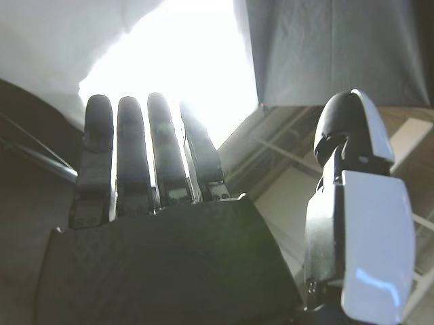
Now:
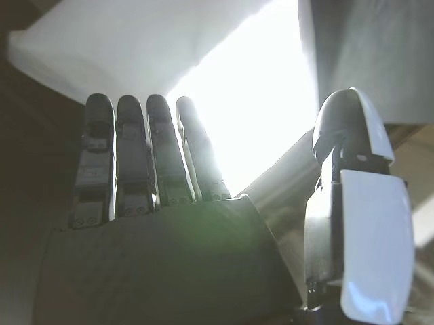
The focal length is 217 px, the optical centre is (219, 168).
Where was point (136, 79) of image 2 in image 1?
[64, 39]
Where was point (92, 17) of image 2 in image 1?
out of view
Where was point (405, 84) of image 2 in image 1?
[333, 70]
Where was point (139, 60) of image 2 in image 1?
[66, 16]
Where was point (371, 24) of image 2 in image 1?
[306, 10]
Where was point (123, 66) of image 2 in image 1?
[45, 20]
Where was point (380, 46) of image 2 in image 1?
[313, 32]
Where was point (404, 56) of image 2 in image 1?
[332, 43]
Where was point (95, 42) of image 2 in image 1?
out of view
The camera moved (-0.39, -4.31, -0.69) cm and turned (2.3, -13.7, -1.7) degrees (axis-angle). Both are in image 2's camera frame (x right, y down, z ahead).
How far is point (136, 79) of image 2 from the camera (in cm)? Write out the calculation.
Match in image 1: (64, 39)
Lens distortion: too large to triangulate
Depth by eye ≈ 49.0 cm
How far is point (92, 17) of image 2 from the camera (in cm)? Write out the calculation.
Match in image 1: out of view, so can't triangulate
Depth by eye ≈ 39.8 cm
